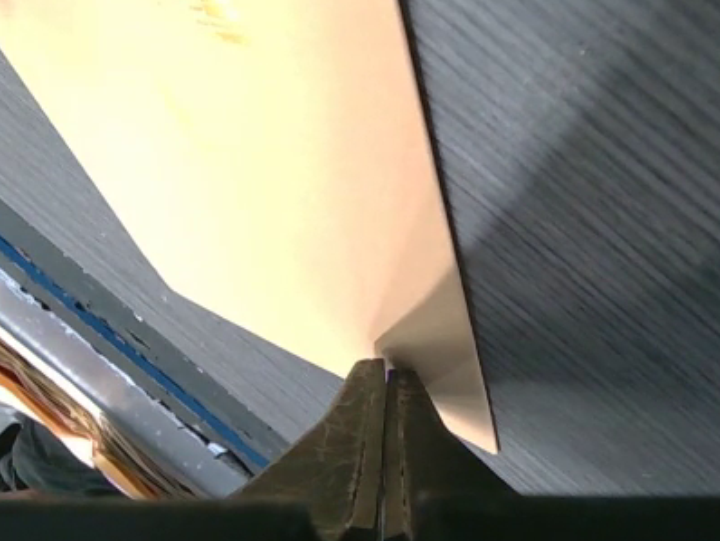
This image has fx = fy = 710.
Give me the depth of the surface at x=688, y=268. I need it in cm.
Maybe 7.8 cm.
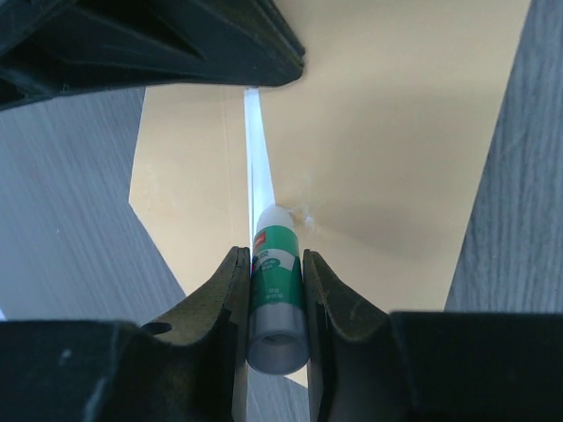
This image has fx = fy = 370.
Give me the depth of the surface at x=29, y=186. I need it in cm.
Maybe 30.5 cm.
